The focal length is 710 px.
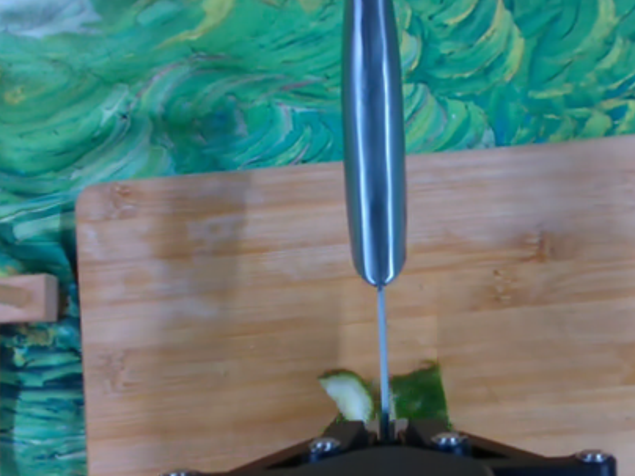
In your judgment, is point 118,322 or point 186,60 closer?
point 118,322

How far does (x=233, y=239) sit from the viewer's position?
1.148ft

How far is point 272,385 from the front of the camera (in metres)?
0.341

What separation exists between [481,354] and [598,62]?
16.6 cm

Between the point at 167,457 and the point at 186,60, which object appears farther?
the point at 186,60

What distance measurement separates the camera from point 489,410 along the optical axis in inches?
13.03

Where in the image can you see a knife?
(373, 135)

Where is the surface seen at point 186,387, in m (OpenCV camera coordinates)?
(-0.061, 0.070, 0.344)

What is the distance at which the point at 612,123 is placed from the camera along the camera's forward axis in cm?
35.6

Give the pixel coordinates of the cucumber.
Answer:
[390, 393]

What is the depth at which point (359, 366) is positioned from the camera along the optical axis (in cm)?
33.9

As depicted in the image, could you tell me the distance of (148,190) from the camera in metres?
0.357

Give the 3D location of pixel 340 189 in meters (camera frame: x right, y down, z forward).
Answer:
(0.011, -0.024, 0.348)

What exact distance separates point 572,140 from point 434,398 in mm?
144

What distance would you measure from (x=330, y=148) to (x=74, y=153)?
0.129m

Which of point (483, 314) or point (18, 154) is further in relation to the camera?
point (18, 154)

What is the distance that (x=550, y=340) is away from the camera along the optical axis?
33.1 centimetres

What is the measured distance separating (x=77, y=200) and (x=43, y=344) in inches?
2.86

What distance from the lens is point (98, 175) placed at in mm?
374
